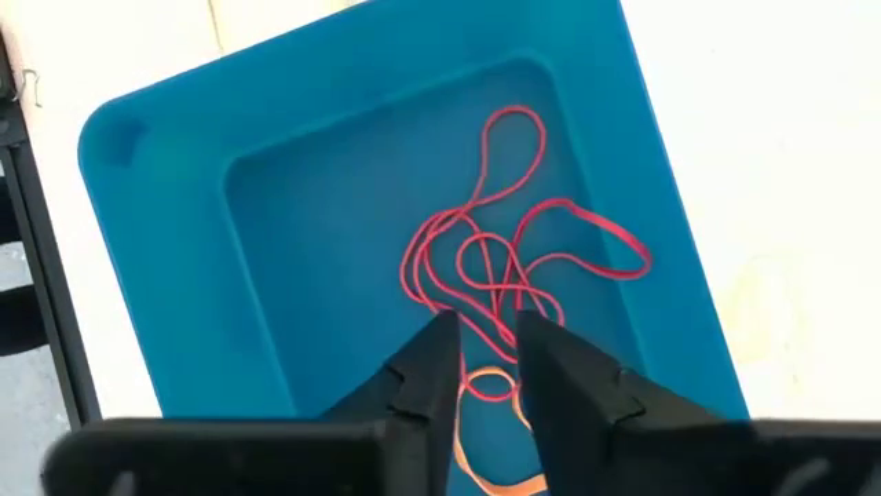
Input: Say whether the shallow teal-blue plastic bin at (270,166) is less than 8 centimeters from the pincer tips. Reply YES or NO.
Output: NO
